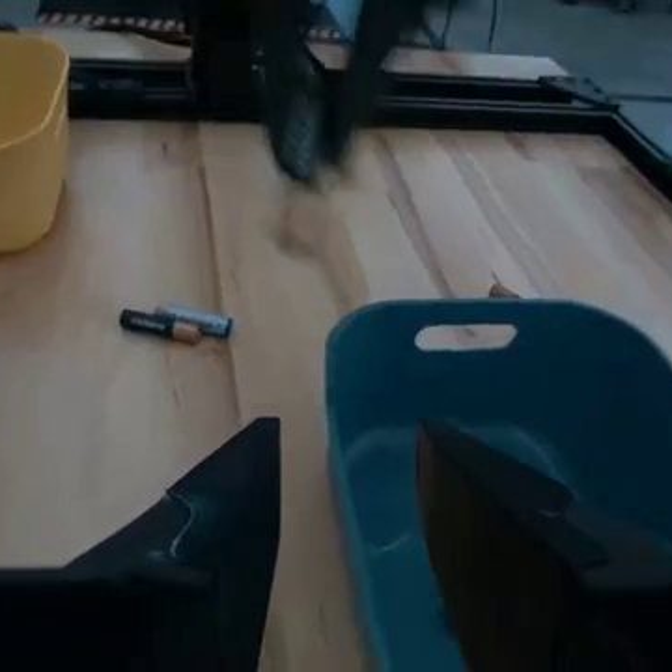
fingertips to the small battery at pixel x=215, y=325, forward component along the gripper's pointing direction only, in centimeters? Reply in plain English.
Looking down the gripper's axis, the fingertips are behind the small battery at pixel x=215, y=325 by 21.8 cm.
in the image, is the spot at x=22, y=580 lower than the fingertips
Yep.
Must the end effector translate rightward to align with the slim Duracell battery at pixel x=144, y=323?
nope
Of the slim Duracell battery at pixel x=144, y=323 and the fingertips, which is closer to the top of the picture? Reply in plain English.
The slim Duracell battery at pixel x=144, y=323 is nearer the top of the picture than the fingertips.
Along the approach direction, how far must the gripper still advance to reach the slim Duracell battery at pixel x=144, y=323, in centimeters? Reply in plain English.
Projected onto the approach axis, the distance from the fingertips to the slim Duracell battery at pixel x=144, y=323 comes to 21.4 cm.
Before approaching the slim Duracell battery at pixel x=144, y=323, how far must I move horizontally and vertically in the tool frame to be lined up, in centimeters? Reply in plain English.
In the tool frame, pointing the fingers straight at the slim Duracell battery at pixel x=144, y=323 calls for a shift of 8.7 cm to the left and 5.2 cm down.
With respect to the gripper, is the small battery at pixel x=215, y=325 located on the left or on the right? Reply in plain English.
With the gripper as reference, the small battery at pixel x=215, y=325 sits to the left.
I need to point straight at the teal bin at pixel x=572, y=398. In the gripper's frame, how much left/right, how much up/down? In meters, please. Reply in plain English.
The in-plane displacement from the gripper axis to the teal bin at pixel x=572, y=398 amounts to 0.123 m to the right and 0.070 m down.
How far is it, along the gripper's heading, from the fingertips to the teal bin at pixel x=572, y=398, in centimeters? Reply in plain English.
Depth-wise, along the approach, the teal bin at pixel x=572, y=398 lies in front of the fingers by 16.1 cm.
